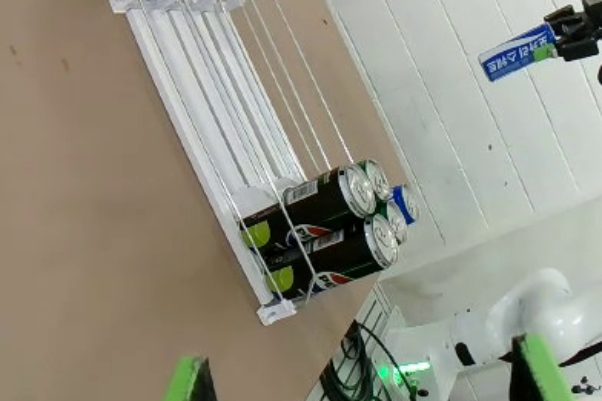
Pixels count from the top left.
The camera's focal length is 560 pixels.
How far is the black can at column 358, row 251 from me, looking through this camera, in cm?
About 53.0cm from the camera.
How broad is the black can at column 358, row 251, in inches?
The black can at column 358, row 251: about 2.0in.
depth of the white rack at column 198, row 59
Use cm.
Close to 61.2cm.
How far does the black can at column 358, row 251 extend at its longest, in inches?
Around 5.5in long.
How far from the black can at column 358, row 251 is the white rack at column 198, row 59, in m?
Close to 0.294m.
